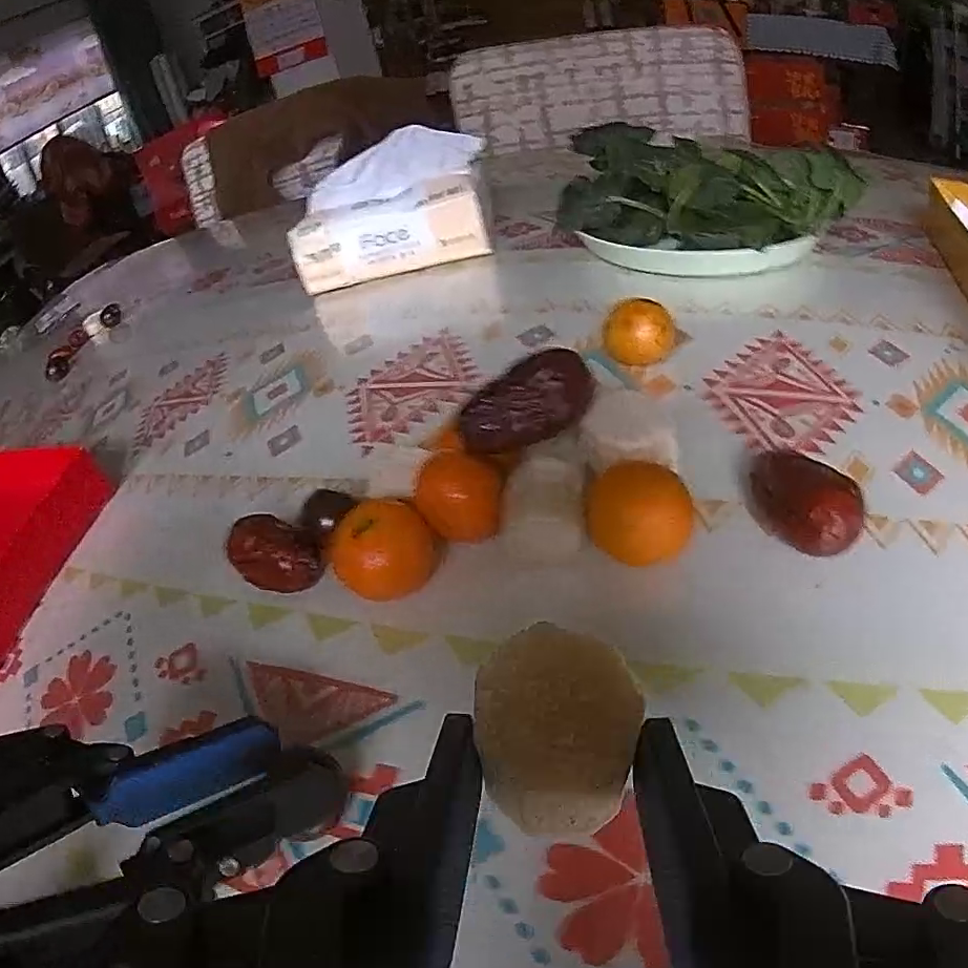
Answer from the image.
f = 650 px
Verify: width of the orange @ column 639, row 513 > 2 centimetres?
Yep
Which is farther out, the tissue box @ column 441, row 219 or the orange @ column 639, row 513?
The tissue box
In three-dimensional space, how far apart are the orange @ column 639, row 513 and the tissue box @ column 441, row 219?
Approx. 11.8 inches
